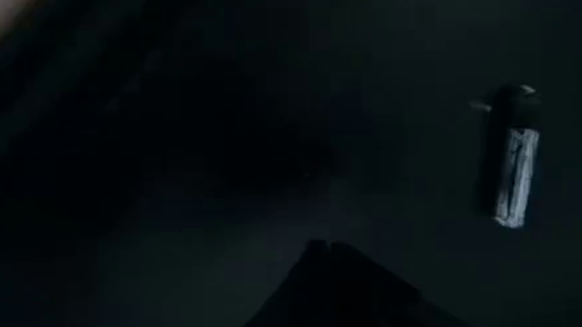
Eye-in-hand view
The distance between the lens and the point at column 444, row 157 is 5.5 in.
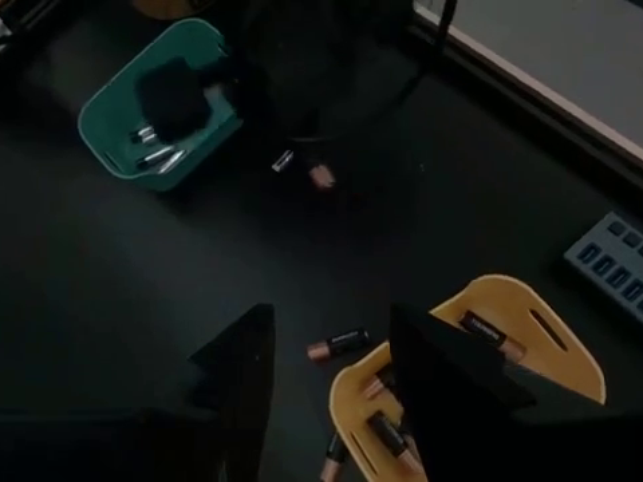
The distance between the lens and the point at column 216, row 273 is 15.3 in.
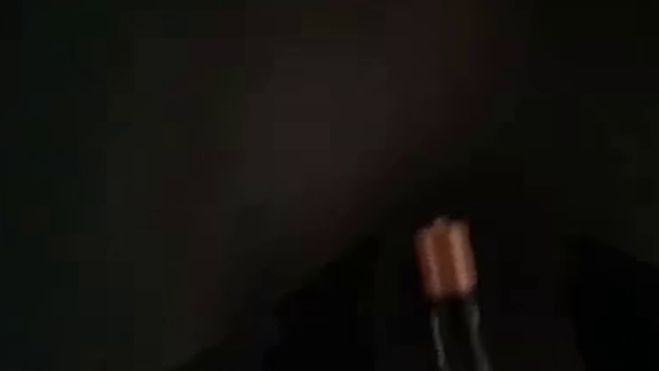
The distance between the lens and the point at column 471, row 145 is 6.1 in.
